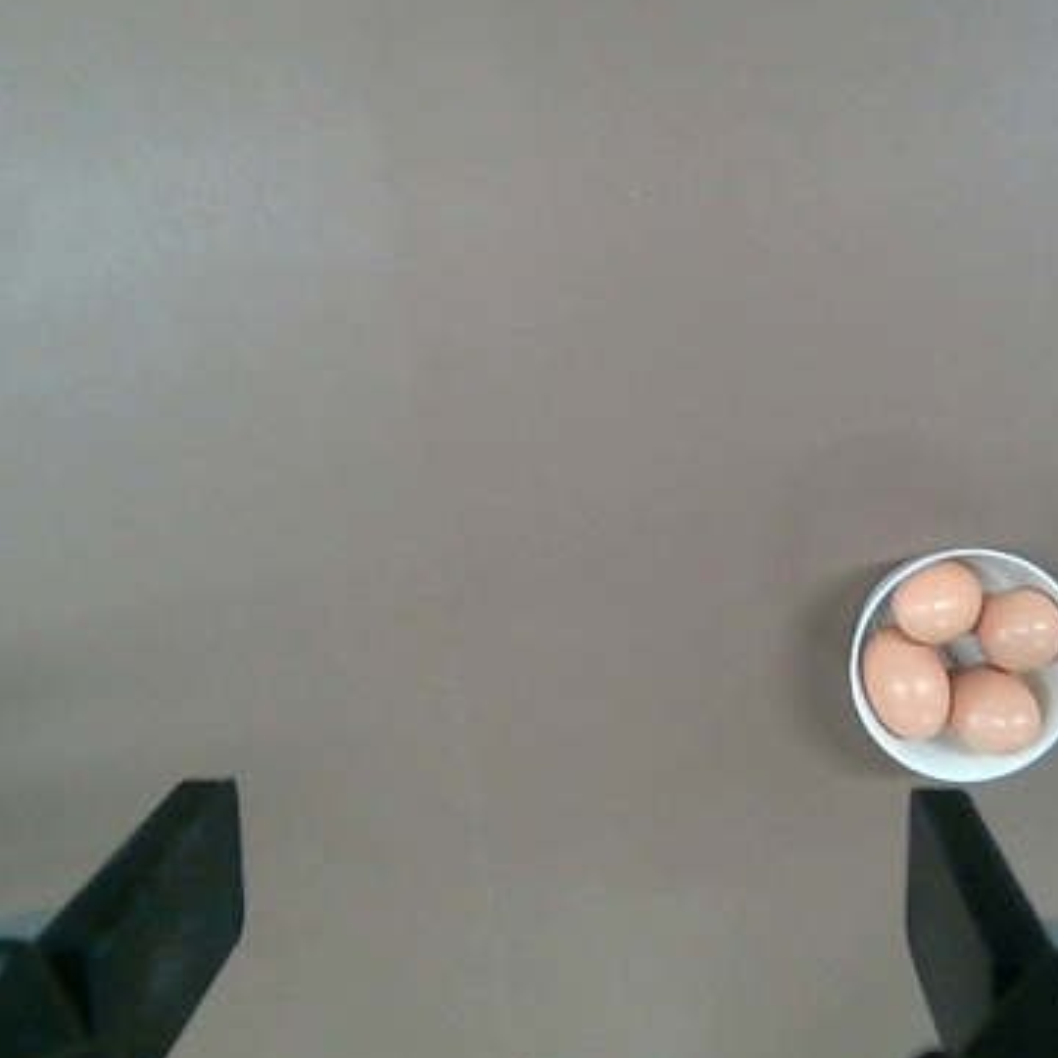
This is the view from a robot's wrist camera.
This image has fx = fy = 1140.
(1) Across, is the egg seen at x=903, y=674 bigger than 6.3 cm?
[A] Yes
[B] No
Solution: B
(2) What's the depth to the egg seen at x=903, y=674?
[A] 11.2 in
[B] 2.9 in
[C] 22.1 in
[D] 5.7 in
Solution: C
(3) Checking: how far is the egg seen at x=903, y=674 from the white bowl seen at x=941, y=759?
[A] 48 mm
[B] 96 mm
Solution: A
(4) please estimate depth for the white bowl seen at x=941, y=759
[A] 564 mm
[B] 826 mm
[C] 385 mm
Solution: A
